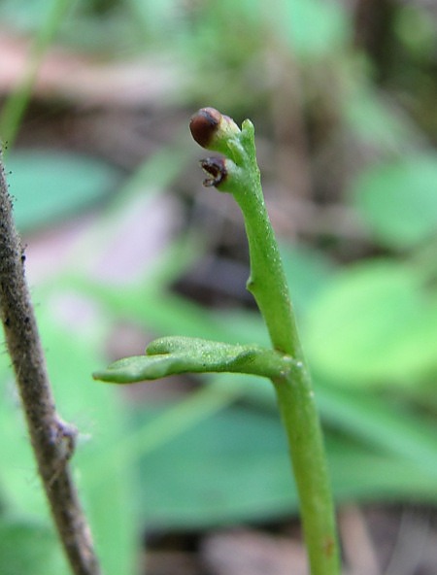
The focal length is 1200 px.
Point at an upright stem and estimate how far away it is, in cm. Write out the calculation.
Location: (277, 325)
Endpoints: (222, 116), (335, 574)
Size in pixels = √((335 − 222)² + (574 − 116)²) = 472 px
Actual size ≈ 1.4 cm
Distance = focal length × actual size ÷ size in pixels = 1200 × 1.4 ÷ 472 = 3.6 cm
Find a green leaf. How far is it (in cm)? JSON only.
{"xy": [194, 361], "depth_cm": 3.3}
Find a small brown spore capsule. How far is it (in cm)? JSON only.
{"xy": [205, 125], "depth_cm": 3.3}
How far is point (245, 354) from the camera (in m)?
0.034
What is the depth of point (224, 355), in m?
0.034
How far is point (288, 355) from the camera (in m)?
0.037
